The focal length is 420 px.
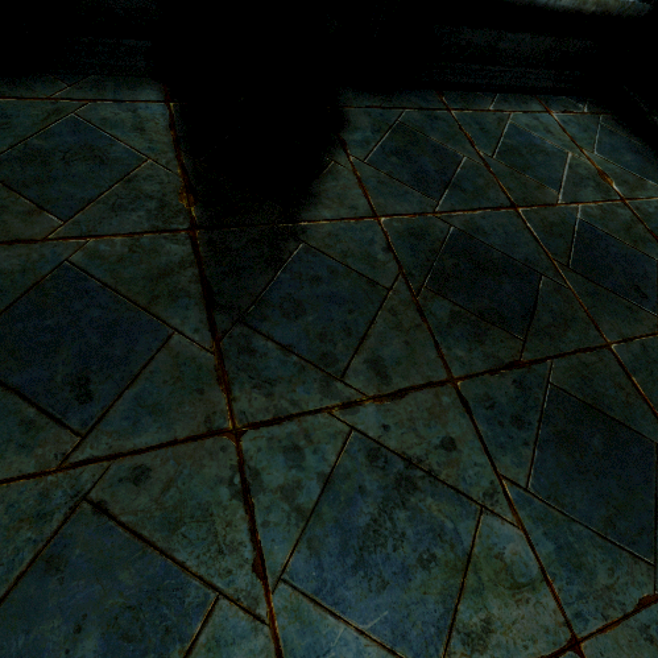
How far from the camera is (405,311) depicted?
112 inches

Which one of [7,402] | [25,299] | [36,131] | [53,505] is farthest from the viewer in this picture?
[36,131]

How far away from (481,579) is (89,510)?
188 cm

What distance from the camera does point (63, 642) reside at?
164 centimetres

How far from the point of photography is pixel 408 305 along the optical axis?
2877 mm

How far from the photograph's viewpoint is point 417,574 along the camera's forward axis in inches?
81.7

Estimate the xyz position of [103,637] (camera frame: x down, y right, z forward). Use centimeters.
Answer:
(121, -89, 168)

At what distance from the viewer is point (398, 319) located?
110 inches

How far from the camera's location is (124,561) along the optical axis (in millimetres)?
1809

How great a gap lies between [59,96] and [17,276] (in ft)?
5.45

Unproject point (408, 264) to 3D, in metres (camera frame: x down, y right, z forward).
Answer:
(-0.47, 0.57, 3.06)

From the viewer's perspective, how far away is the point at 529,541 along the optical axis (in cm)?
229

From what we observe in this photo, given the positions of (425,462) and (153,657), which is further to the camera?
(425,462)

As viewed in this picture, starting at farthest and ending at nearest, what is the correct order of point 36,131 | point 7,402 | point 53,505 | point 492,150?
point 492,150, point 36,131, point 7,402, point 53,505

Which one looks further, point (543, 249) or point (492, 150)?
point (492, 150)

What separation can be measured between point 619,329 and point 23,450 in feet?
12.7

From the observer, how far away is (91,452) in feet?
6.47

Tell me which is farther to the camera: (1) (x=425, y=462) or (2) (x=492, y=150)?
(2) (x=492, y=150)

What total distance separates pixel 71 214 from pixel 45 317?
0.75 metres

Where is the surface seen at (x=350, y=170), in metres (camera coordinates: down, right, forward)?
(-1.30, 0.17, 3.43)

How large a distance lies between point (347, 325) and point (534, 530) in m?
1.51

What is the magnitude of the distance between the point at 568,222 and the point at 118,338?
12.3ft

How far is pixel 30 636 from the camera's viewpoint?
5.33 feet
